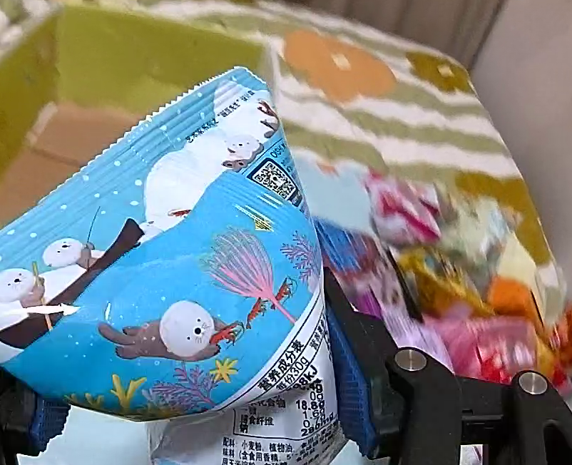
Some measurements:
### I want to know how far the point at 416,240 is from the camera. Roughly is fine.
453mm

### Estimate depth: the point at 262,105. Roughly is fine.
106mm

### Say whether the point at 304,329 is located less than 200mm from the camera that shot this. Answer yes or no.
Yes

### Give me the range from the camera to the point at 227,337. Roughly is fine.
77mm

